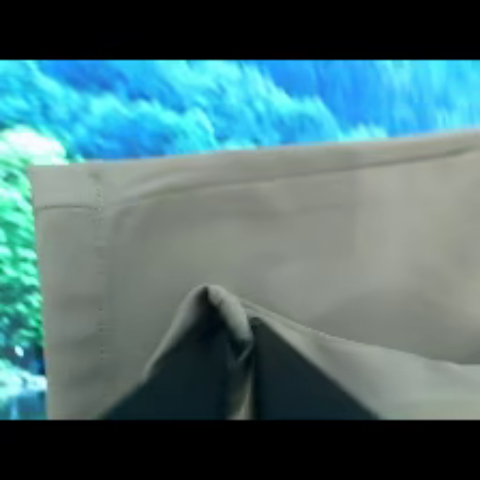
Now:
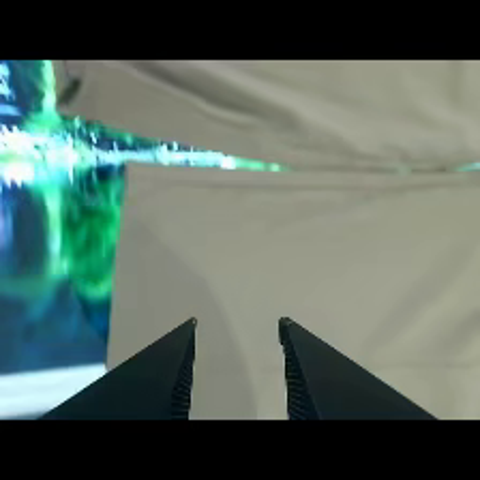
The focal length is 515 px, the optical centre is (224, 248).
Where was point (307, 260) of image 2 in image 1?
out of view
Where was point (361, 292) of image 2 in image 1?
out of view
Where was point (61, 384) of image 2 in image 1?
out of view
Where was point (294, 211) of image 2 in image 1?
out of view
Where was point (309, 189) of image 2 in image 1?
out of view
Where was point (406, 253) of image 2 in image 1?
out of view
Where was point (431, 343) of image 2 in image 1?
out of view
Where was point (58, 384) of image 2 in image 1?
out of view
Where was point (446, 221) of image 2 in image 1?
out of view
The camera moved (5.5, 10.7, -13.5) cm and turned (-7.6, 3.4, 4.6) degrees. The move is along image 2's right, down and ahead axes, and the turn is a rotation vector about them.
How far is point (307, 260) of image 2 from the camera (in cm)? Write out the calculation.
Match in image 1: out of view, so can't triangulate
Depth by eye: about 39.4 cm
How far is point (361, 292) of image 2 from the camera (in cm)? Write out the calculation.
Match in image 1: out of view, so can't triangulate
Depth by eye: about 40.9 cm
